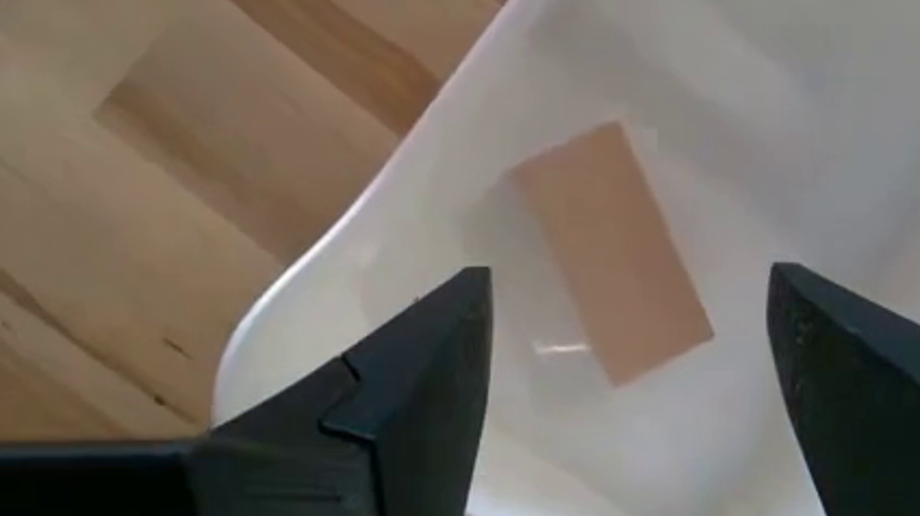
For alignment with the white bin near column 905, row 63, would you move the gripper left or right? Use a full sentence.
In the photo, the white bin near column 905, row 63 is found to the right of the gripper.
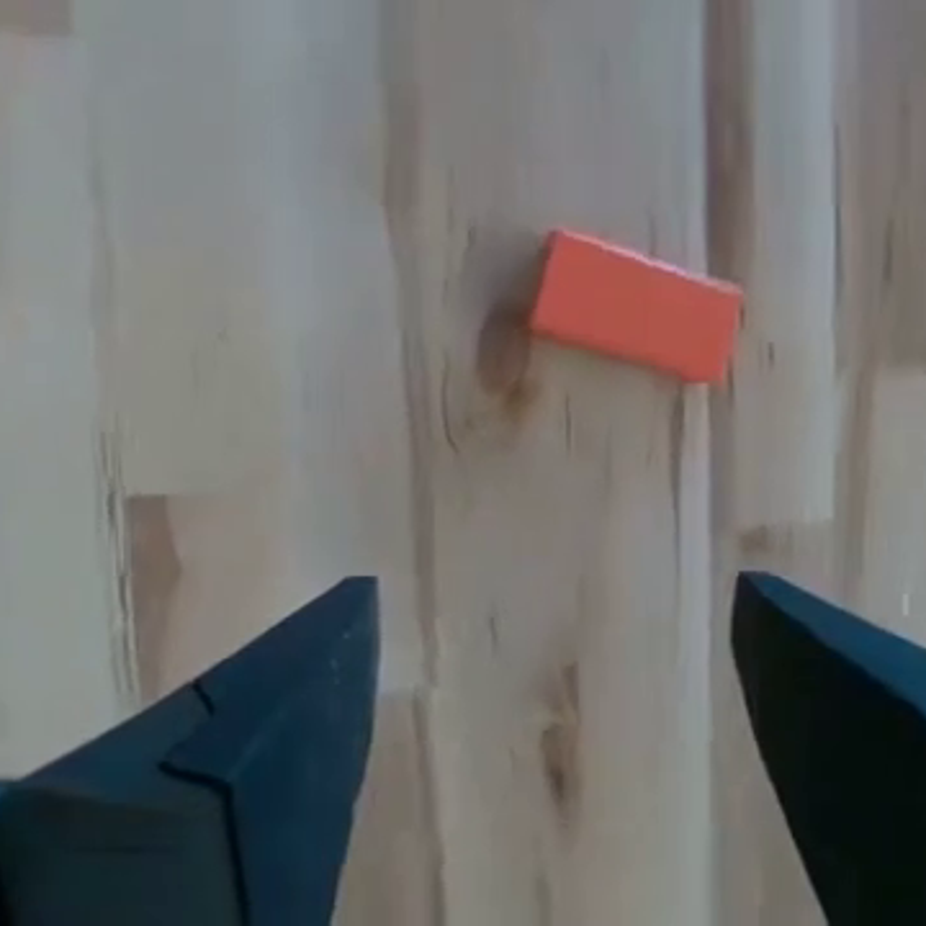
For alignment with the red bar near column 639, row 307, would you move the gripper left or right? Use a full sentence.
In the photo, the red bar near column 639, row 307 is found to the right of the gripper.
